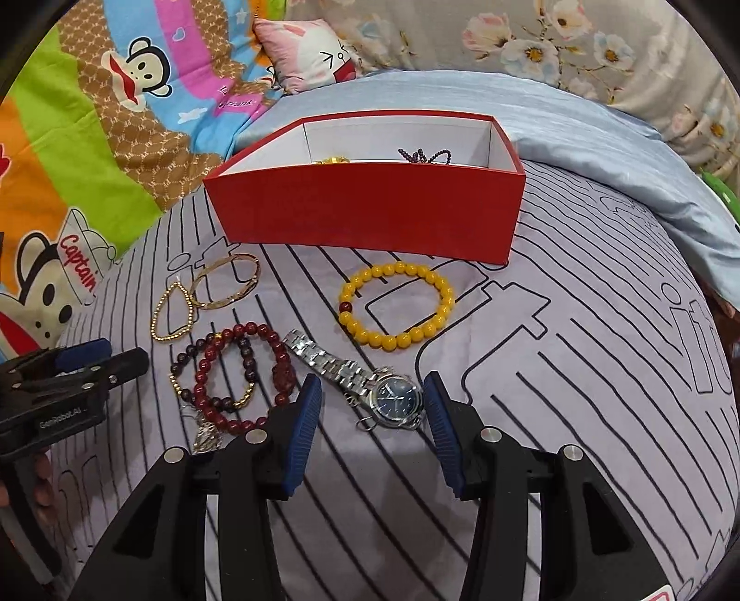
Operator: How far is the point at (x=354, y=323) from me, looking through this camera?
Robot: around 151 millimetres
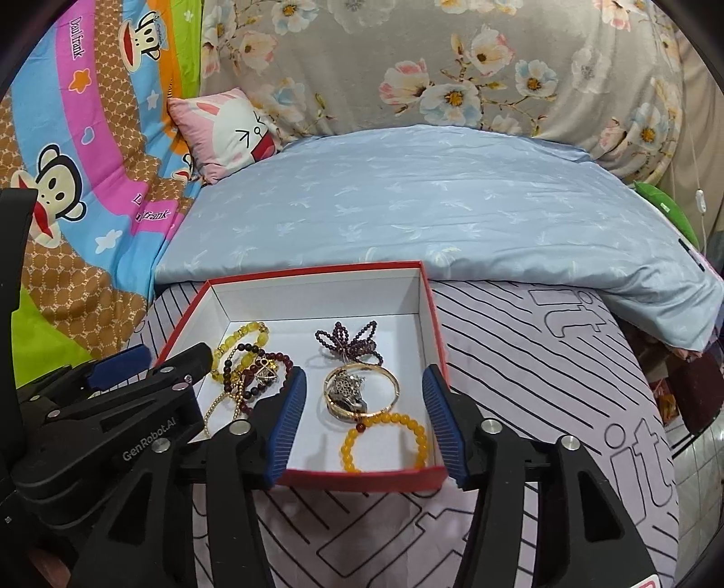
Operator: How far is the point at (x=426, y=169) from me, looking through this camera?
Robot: around 564 millimetres
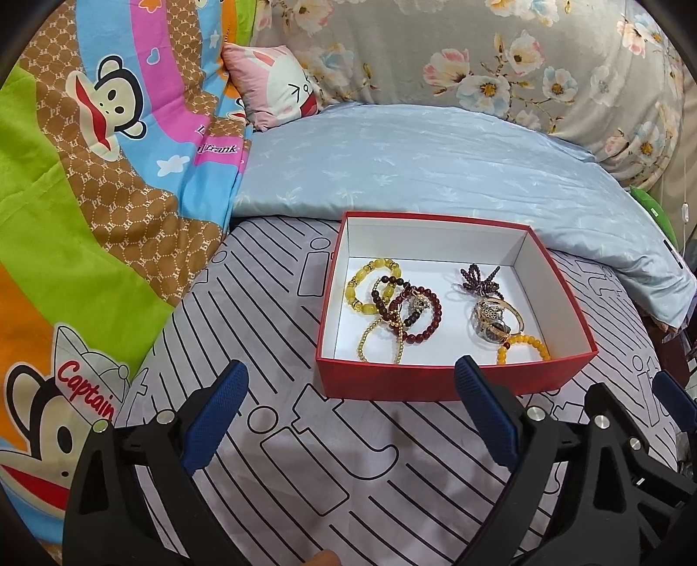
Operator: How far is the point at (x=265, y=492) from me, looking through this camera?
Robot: around 146 millimetres
